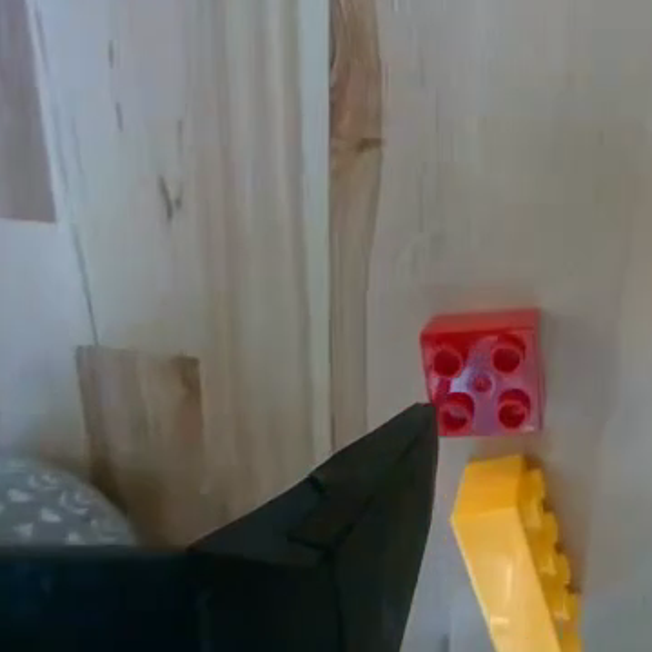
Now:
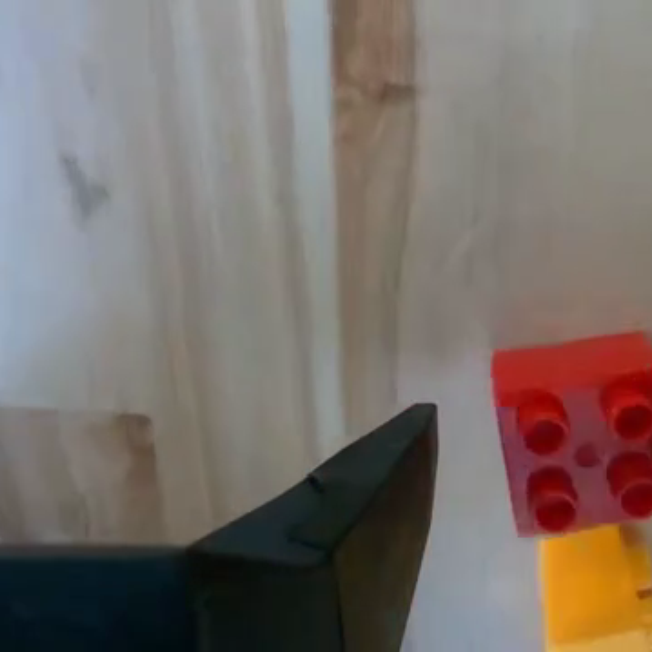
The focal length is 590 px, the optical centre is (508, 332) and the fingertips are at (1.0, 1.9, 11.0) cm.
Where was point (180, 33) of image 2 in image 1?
[236, 107]
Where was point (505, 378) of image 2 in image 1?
[432, 332]
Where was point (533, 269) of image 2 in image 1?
[458, 263]
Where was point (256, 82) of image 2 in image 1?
[281, 137]
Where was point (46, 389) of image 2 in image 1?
[133, 337]
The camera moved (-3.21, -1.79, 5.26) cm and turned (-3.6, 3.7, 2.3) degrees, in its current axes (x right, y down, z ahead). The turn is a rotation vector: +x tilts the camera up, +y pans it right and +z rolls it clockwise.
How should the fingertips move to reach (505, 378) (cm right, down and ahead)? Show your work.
Same point in image 1: (432, 332)
Lens distortion: small
Without the rotation = (432, 332) rotated by (3.6, -3.7, -2.3) degrees = (392, 299)
Shift in x = 392 - 505 = -113 px
Pixels from centre = 392 - 508 = -116 px
Depth = (focal length * move right - pixels from centre * move ahead) / shift = (590 * (-3.21) - (-116) * 5.26) / (-113) = (-1893.9 - (-610.16)) / (-113) = -1283.74 / (-113) = 11.4 cm
Right of the camera = (x - centre x) * depth / focal length = (505 - 508) * 11.4 / 590 = -0.1 cm
Down from the camera = (y - centre y) * depth / focal length = (378 - 332) * 11.4 / 590 = 0.9 cm
From the fingertips = (right, down, depth) - fingertips = (-0.1, 0.9, 11.4) - (1.0, 1.9, 11.0) = (-1.1, -1.0, 0.4) cm
If I closed now, would that point be between the fingertips? maybe
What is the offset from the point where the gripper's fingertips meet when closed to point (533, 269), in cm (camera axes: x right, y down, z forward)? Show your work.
Same point in image 1: (458, 263)
Lens distortion: small
Without the rotation = (458, 263) rotated by (3.6, -3.7, -2.3) degrees = (415, 227)
Shift in x = 415 - 533 = -118 px
Pixels from centre = 415 - 508 = -93 px
Depth = (focal length * move right - pixels from centre * move ahead) / shift = (590 * (-3.21) - (-93) * 5.26) / (-118) = (-1893.9 - (-489.18)) / (-118) = -1404.72 / (-118) = 11.9 cm
Right of the camera = (x - centre x) * depth / focal length = (533 - 508) * 11.9 / 590 = 0.5 cm
Down from the camera = (y - centre y) * depth / focal length = (269 - 332) * 11.9 / 590 = -1.3 cm
From the fingertips = (right, down, depth) - fingertips = (0.5, -1.3, 11.9) - (1.0, 1.9, 11.0) = (-0.5, -3.2, 0.9) cm
If I closed now, would that point be between the fingertips? no
